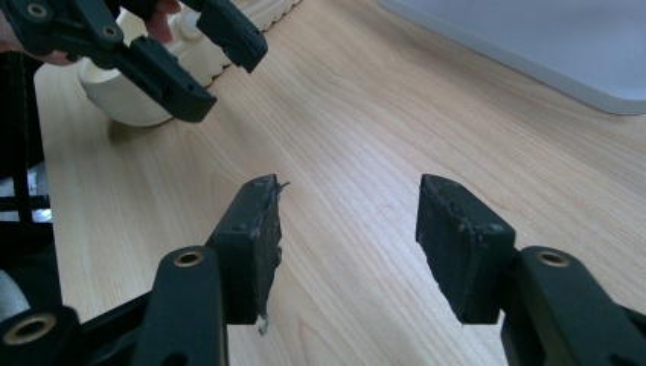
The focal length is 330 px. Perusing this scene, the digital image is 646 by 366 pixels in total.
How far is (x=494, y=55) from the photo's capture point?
24.4 cm

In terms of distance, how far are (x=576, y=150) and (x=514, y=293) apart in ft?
0.566

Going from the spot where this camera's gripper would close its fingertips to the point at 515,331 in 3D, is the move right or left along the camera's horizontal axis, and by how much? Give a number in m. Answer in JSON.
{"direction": "right", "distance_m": 0.030}

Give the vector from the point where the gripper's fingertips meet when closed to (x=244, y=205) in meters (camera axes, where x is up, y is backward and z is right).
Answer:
(0.001, 0.028, -0.029)

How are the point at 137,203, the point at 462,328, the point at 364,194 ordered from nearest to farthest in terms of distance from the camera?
the point at 462,328 → the point at 364,194 → the point at 137,203

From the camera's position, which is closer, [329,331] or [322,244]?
[329,331]

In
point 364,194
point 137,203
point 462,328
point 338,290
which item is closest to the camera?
point 462,328

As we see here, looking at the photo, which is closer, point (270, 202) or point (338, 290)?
point (270, 202)

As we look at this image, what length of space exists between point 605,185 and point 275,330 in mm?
197

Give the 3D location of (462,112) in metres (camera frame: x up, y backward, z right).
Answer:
(0.048, -0.227, 0.096)

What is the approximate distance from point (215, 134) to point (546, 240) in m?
0.236

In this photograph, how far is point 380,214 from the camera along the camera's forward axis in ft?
0.658

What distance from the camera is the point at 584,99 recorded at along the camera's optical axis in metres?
0.208

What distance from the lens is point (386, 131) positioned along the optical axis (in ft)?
0.762

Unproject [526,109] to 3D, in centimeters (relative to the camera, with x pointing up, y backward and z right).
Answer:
(4.8, -21.7, 13.4)

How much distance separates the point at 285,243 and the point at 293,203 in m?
0.027

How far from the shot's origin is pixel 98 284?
21.9 centimetres

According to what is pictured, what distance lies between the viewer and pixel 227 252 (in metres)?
0.073

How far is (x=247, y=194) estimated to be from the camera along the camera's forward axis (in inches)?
3.56

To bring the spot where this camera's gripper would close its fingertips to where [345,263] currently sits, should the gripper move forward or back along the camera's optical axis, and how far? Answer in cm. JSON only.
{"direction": "forward", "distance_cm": 7.7}

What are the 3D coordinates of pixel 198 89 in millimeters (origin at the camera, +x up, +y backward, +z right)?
(42, -147, -55)

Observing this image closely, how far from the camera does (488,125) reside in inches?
8.54

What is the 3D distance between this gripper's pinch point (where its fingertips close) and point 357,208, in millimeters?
95

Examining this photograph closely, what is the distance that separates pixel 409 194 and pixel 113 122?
0.911ft

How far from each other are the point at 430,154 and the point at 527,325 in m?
0.160

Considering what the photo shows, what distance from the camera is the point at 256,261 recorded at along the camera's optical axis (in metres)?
0.075

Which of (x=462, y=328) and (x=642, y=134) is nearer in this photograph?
(x=462, y=328)
